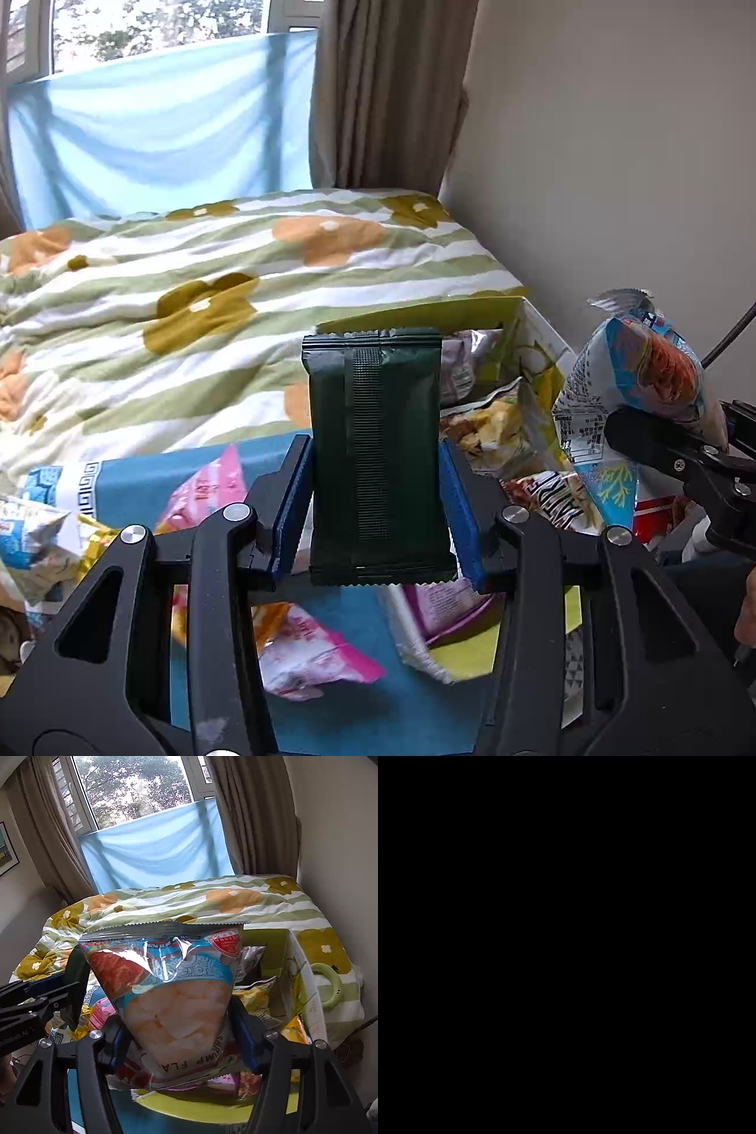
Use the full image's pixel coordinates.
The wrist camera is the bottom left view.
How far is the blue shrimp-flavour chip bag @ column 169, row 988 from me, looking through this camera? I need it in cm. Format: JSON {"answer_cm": 8}
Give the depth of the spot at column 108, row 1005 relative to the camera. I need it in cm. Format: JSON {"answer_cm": 30}
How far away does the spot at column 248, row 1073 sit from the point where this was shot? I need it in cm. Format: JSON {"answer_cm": 19}
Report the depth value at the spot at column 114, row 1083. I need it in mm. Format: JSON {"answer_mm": 87}
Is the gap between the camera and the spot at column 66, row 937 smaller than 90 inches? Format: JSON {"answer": true}
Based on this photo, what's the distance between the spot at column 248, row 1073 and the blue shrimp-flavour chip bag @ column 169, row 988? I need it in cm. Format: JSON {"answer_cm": 20}
